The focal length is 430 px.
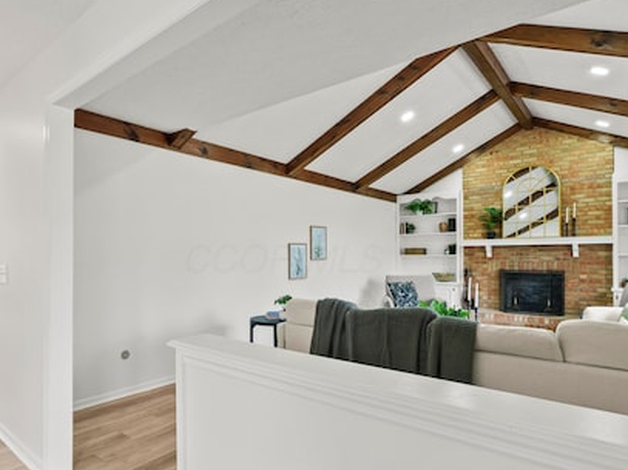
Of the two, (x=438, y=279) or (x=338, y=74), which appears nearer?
(x=338, y=74)

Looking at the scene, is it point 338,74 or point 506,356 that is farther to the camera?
point 338,74

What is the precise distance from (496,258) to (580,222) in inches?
49.4

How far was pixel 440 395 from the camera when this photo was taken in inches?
39.2

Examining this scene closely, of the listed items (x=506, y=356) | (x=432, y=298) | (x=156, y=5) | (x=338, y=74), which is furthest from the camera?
(x=432, y=298)

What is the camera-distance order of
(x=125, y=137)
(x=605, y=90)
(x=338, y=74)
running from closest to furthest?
(x=338, y=74) < (x=125, y=137) < (x=605, y=90)

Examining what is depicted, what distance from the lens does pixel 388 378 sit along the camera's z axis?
1.12 m

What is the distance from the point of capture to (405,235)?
26.7ft

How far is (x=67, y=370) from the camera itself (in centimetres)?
236

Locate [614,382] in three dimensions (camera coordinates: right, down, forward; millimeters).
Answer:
(1279, 638, 1917)

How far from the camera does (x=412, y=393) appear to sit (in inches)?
39.6

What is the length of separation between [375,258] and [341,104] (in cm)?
337

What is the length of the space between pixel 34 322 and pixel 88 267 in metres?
1.10

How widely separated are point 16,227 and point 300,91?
2013 mm

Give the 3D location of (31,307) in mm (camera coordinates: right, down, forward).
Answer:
(-1688, 433, 2451)

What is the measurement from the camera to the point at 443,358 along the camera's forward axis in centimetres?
228

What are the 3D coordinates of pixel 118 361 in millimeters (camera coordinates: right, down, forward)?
(-1721, 1110, 3625)

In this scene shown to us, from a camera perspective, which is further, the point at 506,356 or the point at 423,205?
the point at 423,205

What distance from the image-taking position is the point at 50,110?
2.36 meters

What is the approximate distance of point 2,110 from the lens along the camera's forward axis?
290cm

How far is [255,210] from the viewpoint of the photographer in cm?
515

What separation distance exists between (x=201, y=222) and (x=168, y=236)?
43 cm

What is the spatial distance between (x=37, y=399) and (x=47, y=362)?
0.92ft
